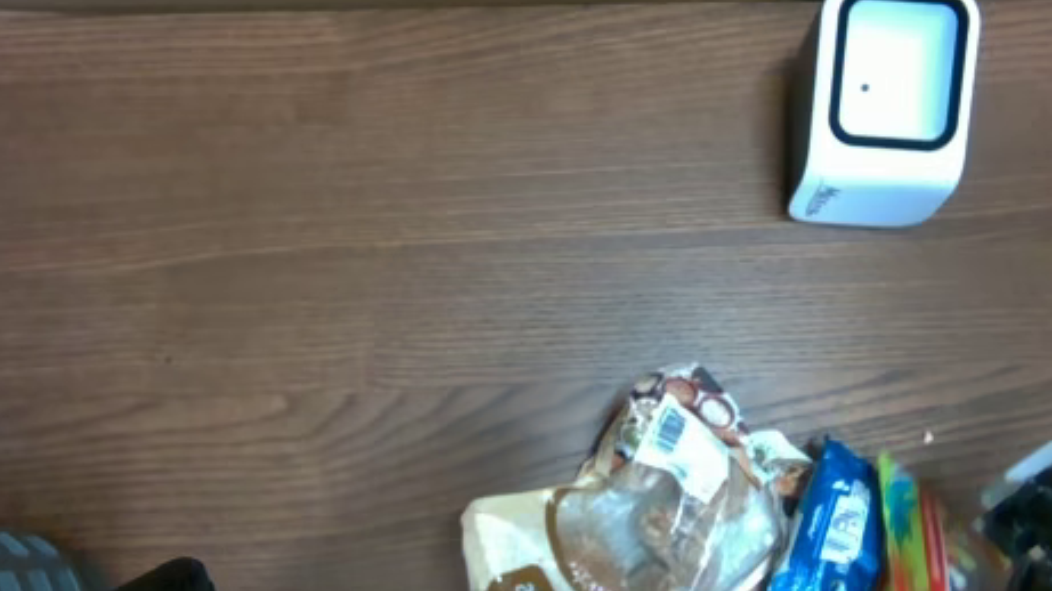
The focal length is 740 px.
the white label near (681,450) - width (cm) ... 3
